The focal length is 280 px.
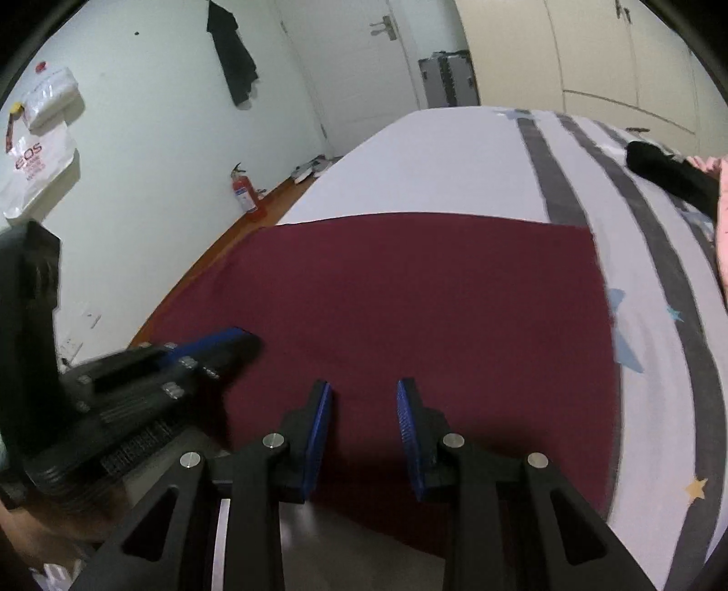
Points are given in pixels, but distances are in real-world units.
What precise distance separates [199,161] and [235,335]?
5.197 feet

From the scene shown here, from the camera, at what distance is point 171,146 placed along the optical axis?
1014 mm

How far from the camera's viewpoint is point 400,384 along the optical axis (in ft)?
0.362

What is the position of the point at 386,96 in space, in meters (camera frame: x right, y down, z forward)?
(0.148, -1.450, 1.470)

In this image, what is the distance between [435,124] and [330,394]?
584 mm

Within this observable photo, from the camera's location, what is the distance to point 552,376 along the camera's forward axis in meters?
0.105

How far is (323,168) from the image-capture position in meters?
1.786

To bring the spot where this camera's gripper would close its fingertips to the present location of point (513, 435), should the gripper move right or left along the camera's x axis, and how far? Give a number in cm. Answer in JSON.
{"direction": "right", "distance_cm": 5.9}

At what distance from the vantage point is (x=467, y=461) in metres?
0.066

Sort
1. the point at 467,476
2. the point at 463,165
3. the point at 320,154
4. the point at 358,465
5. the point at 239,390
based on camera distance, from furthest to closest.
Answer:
the point at 320,154
the point at 463,165
the point at 239,390
the point at 358,465
the point at 467,476

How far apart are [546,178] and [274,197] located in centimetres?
179.1

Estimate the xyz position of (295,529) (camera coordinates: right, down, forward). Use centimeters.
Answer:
(-3.5, 10.8, 10.7)

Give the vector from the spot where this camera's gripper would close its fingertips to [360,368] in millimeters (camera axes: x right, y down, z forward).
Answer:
(-3, -10, 6)

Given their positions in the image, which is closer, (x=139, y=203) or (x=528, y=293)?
(x=528, y=293)

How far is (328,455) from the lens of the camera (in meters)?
0.111

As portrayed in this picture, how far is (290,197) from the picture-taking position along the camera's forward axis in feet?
5.451

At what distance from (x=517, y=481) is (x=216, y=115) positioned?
187.0 cm

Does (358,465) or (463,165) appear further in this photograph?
(463,165)

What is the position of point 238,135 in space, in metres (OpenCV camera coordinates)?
(-0.772, -1.088, 1.346)

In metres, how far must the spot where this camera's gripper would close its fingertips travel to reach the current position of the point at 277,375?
0.048

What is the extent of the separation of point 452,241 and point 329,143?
7.248 feet

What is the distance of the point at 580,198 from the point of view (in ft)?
0.693

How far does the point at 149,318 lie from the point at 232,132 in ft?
3.832

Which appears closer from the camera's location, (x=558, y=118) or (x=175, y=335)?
(x=175, y=335)

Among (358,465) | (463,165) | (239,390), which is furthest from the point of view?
(463,165)

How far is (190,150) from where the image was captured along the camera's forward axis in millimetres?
1124

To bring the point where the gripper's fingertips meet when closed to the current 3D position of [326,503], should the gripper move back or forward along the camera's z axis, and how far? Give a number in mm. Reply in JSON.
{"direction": "back", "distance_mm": 25}
